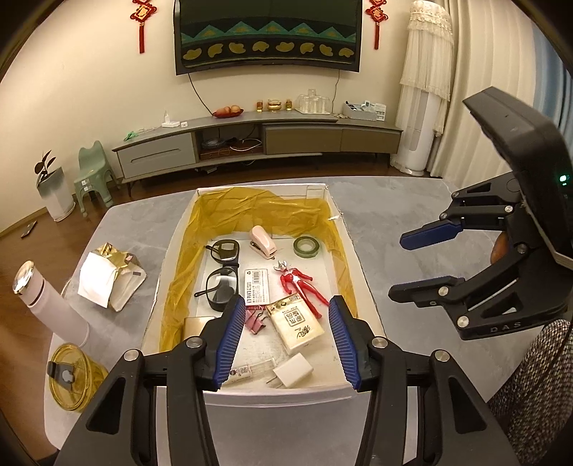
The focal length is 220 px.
**In this photo, which edge of the gold-wrapped tissue packet near (110, 276) faces toward the green tape roll: right or left?**
right

**To make the green tape roll as far from the camera as the white charger, which way would the green tape roll need to move, toward the camera or away from the camera?**
toward the camera

**Pushing the gold-wrapped tissue packet near (110, 276) in a straight line until it touches the green tape roll: which way does the gold-wrapped tissue packet near (110, 276) travel in the camera's view, left or right?**
right

**Reading the image line by line, starting at the top like a page of text, which of the white charger or the pink stapler comes earlier?**
the pink stapler

